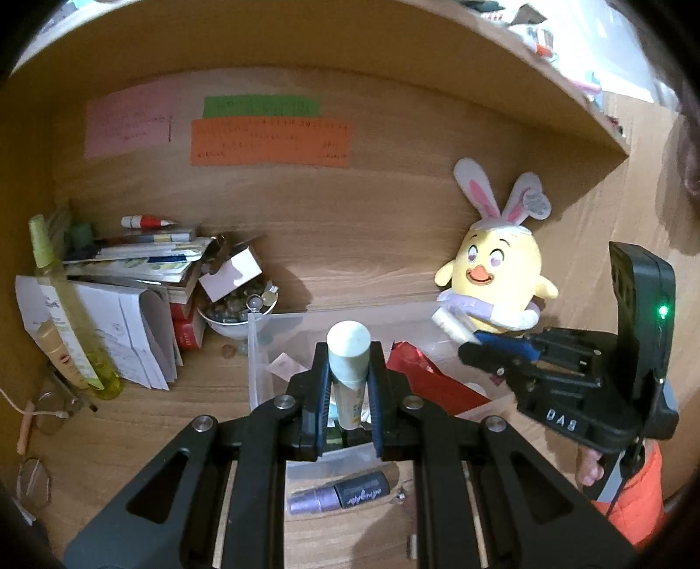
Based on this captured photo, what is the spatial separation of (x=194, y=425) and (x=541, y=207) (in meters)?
0.482

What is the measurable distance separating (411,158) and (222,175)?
260mm

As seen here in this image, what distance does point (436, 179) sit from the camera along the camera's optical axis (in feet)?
1.242

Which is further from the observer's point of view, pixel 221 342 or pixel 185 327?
pixel 221 342

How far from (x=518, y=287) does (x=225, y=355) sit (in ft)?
1.336

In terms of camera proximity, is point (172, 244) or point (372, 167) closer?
point (172, 244)

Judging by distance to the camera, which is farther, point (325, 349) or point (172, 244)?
point (172, 244)

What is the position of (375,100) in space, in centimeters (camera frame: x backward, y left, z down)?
(-29.4, -3.3, -23.9)

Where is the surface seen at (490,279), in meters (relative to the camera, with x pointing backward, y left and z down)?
(-0.348, -0.200, -0.006)

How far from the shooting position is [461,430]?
0.069 meters

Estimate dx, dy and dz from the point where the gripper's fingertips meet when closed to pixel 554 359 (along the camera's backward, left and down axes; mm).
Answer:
(-28, -159, 24)

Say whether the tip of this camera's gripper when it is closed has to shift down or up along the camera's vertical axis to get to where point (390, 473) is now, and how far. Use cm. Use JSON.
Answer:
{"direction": "down", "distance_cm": 14.7}

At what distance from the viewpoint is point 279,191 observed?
0.329m

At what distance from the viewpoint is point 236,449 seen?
63mm

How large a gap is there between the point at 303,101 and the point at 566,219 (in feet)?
1.376

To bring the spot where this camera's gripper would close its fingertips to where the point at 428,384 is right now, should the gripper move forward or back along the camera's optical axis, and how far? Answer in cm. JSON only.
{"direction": "forward", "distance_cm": 12.1}

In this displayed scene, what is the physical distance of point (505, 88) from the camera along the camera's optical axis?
21.1 centimetres

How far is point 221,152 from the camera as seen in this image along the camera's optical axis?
279 mm

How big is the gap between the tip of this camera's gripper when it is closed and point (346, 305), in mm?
323

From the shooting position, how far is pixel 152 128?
22.7cm

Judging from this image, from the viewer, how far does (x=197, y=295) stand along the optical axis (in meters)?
0.294

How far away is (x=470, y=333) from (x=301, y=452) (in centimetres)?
16.4

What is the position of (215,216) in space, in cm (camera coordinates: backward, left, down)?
(-31.8, 17.9, -8.8)

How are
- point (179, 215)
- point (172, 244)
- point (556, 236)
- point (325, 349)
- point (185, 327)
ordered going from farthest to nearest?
point (556, 236) > point (179, 215) > point (185, 327) > point (172, 244) > point (325, 349)

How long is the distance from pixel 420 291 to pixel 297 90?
38.8cm

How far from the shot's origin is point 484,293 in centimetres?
35.2

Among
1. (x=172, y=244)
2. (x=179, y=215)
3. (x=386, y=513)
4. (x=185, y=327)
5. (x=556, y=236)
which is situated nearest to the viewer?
(x=386, y=513)
